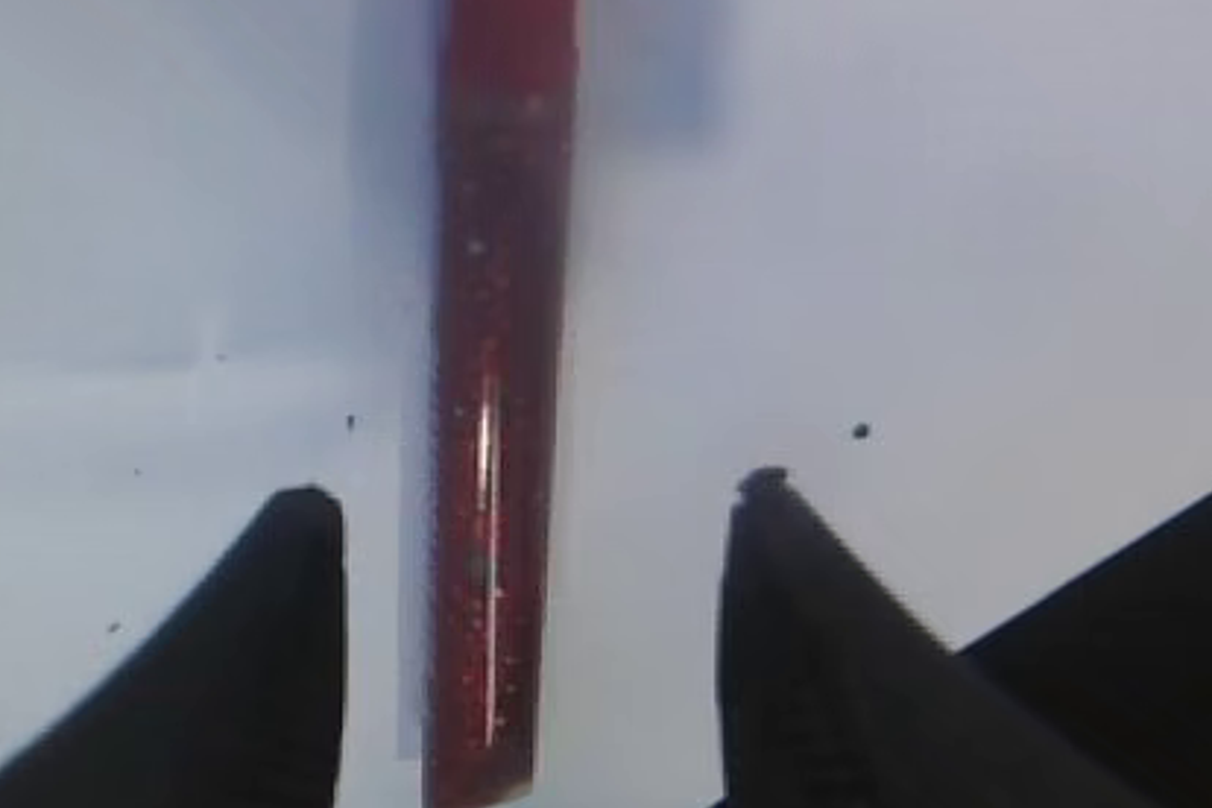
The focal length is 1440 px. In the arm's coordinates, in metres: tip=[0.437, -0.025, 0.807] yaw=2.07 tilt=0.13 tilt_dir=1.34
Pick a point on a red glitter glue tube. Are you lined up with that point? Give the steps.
Red glitter glue tube: pixel (499, 259)
Spot straight below the gripper: (504, 380)
Offset right in the image ≈ -0.001 m
Offset up in the image ≈ 0.014 m
Image right, in the arm's axes = (cos(yaw), sin(yaw)) = (cos(2.07), sin(2.07)) = (-0.479, 0.878)
Image up, in the arm's axes = (-sin(yaw), cos(yaw)) = (-0.878, -0.479)
Move = offset right × image right + offset up × image up = -0.001 × (-0.479, 0.878) + 0.014 × (-0.878, -0.479) = (-0.012, -0.008) m
Goal = tip + move = (0.437, -0.025) + (-0.012, -0.008) = (0.425, -0.033) m
Length of the move = √((-0.012)² + (-0.008)²) = 0.014 m
Lined up (within 0.02 m)? 0.014 < 0.02, so yes
